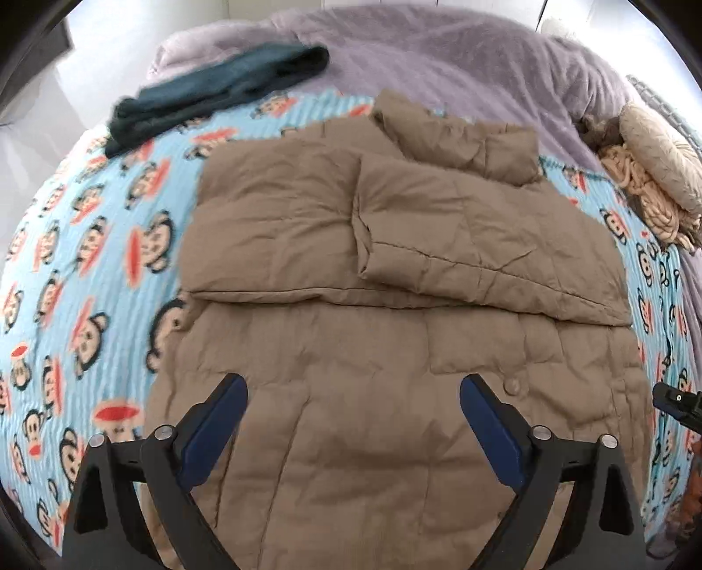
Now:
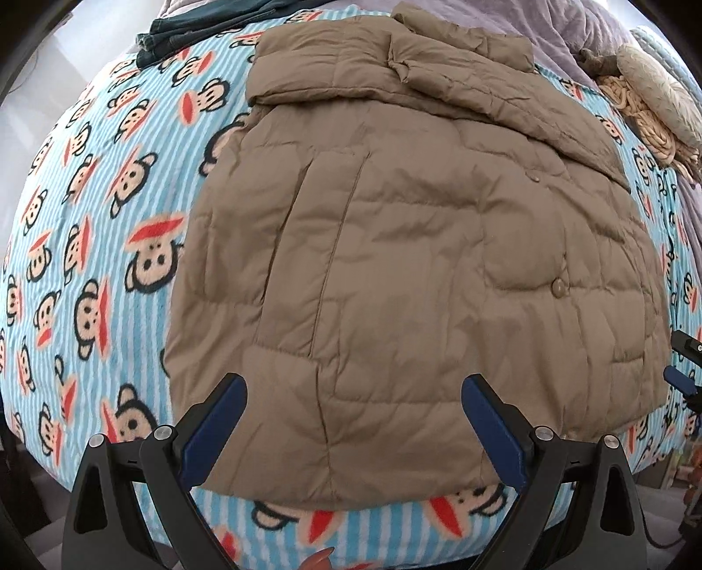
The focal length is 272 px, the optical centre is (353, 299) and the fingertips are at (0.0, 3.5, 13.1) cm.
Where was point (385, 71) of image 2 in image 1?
[342, 247]
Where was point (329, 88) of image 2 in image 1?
[265, 293]
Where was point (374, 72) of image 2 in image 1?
[325, 254]
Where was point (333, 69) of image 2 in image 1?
[272, 255]
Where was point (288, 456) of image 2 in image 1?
out of view
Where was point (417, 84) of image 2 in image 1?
[379, 278]
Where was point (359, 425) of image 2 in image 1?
out of view
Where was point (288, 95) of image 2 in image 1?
[219, 296]
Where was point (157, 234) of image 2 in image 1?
[118, 418]
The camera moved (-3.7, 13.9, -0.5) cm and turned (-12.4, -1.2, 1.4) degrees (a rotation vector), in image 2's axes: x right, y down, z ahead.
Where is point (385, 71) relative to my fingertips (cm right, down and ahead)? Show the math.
Same point in image 1: (342, 247)
Lens distortion: too large to triangulate
Depth by eye: about 18.5 cm
Right of the camera: about 3.0 cm
Down from the camera: about -21.1 cm
Offset = (right, down, depth) - fingertips = (3.0, -21.1, 18.5) - (0.0, 3.5, 13.1) = (3.0, -24.6, 5.4) cm
Would the fingertips close on that exact spot? no
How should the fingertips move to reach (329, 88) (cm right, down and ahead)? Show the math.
Same point in image 1: (265, 293)
Lens distortion: too large to triangulate
Depth by eye: about 18.1 cm
Right of the camera: about -2.1 cm
Down from the camera: about -18.1 cm
Offset = (right, down, depth) - fingertips = (-2.1, -18.1, 18.1) - (0.0, 3.5, 13.1) = (-2.1, -21.6, 5.0) cm
Would the fingertips close on that exact spot? no
